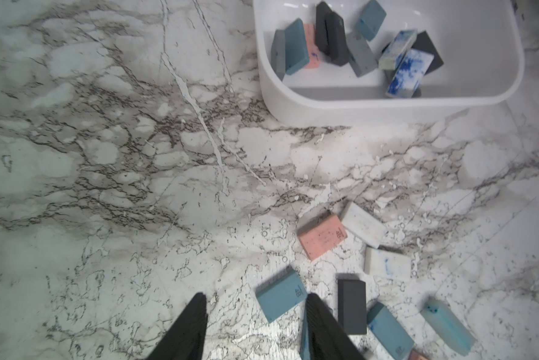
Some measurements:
on the wrist cam picture how far up or down is the black eraser near (352, 306) from where the fingers aim To line the gripper up with the black eraser near (352, 306) in its own frame, it must move 9.3 cm down.
How much lateral travel brings the tool tip in line with the black eraser near (352, 306)? The horizontal offset in the image from the tool tip to the black eraser near (352, 306) is 9.4 cm to the right.
Relative to the gripper, how far over to the left or right is the pink eraser near (322, 236)? The left/right gap between the gripper fingers and the pink eraser near (322, 236) measures 6.7 cm to the right.
lateral offset of the blue eraser near (281, 294) from the gripper fingers? The side-to-side move that centers the gripper on the blue eraser near (281, 294) is 2.6 cm to the right.
